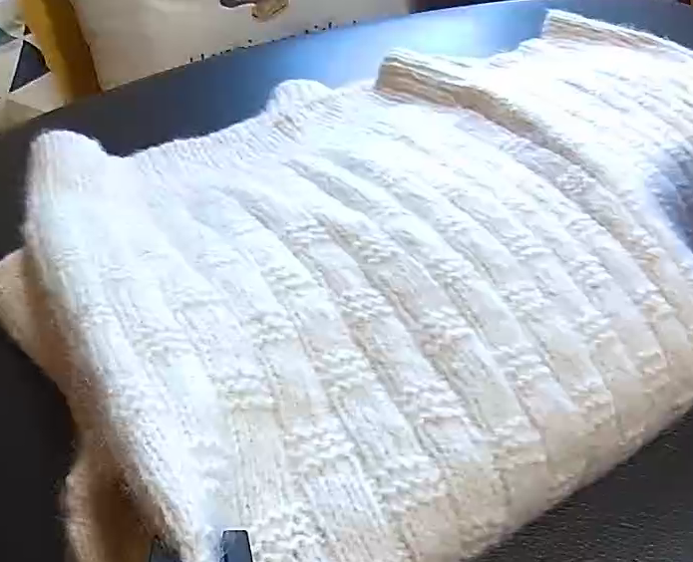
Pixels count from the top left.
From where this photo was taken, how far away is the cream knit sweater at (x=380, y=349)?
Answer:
~17.7 cm
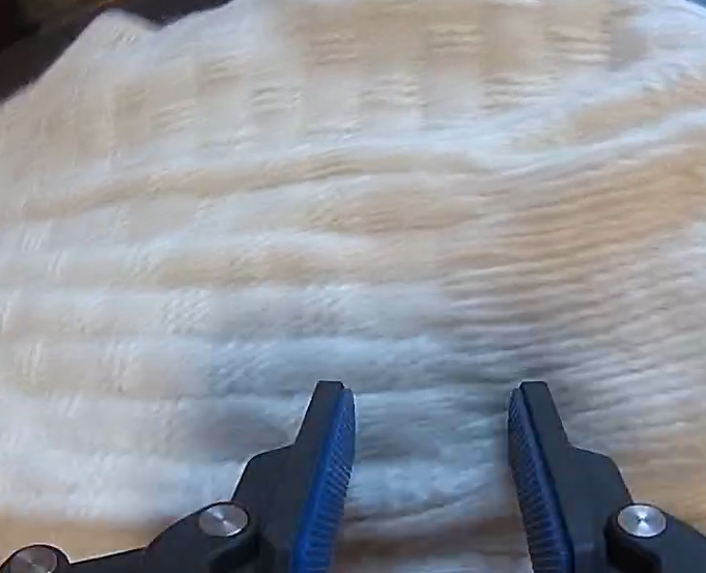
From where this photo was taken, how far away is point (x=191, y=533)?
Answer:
~8.6 cm
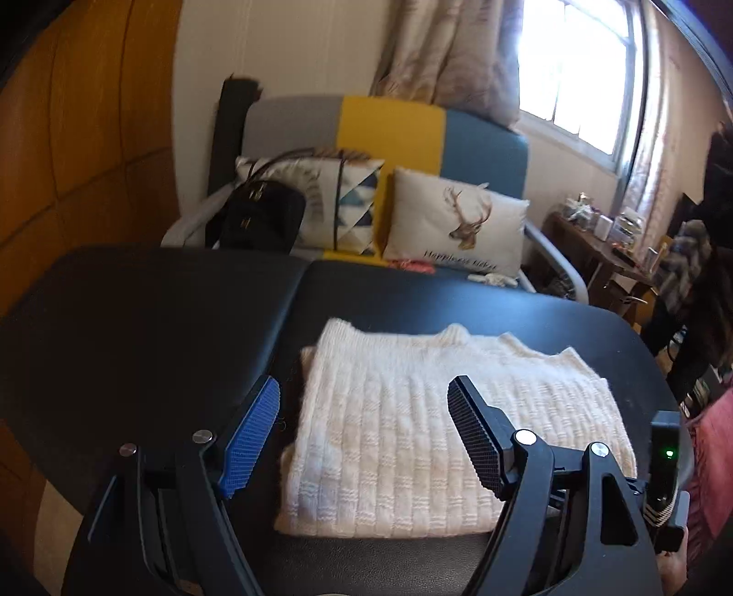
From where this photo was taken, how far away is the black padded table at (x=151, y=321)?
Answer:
~34.8 cm
